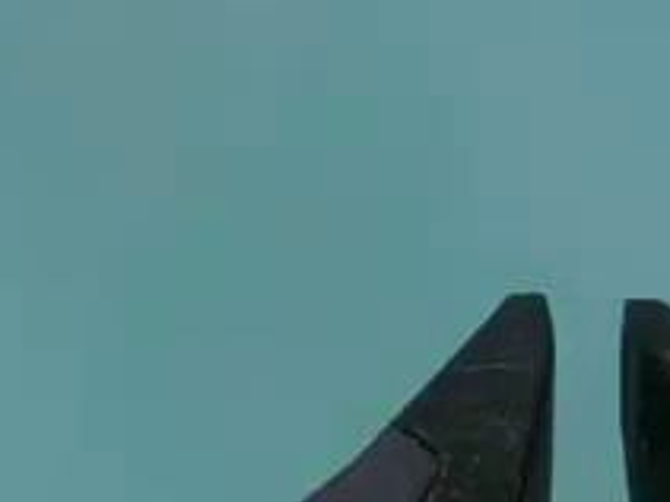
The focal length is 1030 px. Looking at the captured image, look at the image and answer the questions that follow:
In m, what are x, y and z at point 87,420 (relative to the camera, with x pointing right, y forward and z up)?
(-0.081, 0.369, -0.056)

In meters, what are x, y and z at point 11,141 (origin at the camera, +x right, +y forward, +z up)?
(-0.111, 0.378, 0.039)

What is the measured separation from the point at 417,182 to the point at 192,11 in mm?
99

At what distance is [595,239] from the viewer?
310mm

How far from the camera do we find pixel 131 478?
36.4 cm

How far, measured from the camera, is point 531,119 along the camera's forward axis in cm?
31.7

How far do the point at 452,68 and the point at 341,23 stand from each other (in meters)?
0.041

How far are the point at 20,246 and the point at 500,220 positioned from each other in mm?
169

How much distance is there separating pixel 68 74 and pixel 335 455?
16.0cm

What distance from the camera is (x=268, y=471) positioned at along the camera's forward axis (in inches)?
13.67

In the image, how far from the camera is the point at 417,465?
0.070 meters

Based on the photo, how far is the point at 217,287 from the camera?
353 millimetres

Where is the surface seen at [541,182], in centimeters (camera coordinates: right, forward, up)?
(6.5, 31.6, 2.1)

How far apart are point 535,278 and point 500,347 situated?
0.231 metres

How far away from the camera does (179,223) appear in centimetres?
35.7

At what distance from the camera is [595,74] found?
1.016 ft

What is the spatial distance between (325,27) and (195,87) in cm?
5.0

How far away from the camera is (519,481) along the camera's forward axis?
69mm
